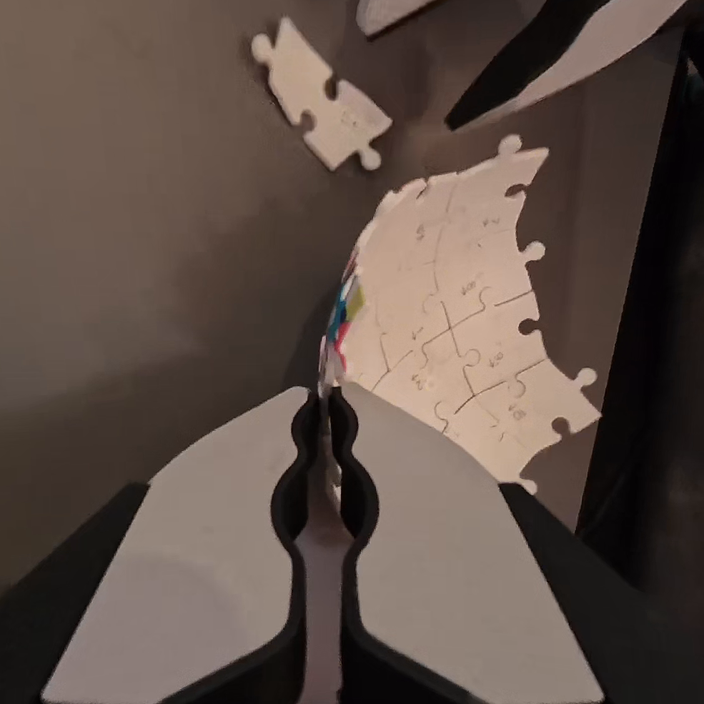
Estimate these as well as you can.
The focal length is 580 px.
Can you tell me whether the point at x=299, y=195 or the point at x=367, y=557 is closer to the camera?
the point at x=367, y=557
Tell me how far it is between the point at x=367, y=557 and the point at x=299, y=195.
roughly 116mm
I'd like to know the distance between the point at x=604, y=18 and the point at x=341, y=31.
roughly 70mm
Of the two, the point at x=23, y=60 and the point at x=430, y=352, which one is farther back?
the point at x=430, y=352
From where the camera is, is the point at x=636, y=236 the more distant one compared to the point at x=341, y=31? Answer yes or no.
yes
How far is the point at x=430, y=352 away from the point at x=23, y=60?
roughly 127mm
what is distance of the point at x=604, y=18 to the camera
roughly 165mm
